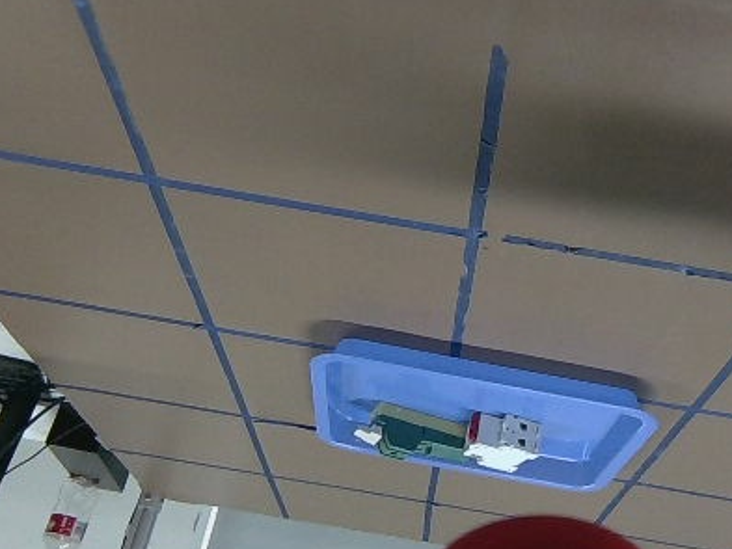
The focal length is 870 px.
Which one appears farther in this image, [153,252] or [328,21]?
[153,252]

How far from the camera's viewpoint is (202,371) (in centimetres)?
95.9

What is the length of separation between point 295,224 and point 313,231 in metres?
0.015

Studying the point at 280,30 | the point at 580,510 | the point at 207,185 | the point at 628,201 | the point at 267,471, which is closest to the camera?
the point at 280,30

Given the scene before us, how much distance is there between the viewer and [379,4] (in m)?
0.464

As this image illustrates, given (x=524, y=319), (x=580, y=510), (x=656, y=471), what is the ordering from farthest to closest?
(x=580, y=510) → (x=656, y=471) → (x=524, y=319)

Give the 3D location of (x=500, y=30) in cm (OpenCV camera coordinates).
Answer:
(7.1, -13.0, 46.1)

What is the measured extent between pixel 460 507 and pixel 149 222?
70.0 cm

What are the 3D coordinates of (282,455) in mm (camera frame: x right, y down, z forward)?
(-111, 241, 1164)

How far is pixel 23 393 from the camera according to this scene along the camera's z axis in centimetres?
129.1

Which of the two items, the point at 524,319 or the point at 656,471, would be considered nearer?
the point at 524,319

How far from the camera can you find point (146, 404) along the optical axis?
3.580 feet

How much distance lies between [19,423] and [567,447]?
791 millimetres

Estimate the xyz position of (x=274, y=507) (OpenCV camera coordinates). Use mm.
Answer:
(-145, 374, 1403)

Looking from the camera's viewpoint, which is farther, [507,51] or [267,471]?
[267,471]

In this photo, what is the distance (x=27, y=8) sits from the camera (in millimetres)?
527

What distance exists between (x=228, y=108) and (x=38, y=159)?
17.9 cm

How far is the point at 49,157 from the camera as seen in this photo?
65.6cm

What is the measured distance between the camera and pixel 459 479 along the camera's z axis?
3.647ft

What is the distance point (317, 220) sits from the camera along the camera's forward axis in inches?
25.84

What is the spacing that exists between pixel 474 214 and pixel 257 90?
0.170m

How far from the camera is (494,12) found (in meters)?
0.451

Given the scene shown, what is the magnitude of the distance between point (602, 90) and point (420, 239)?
0.209m
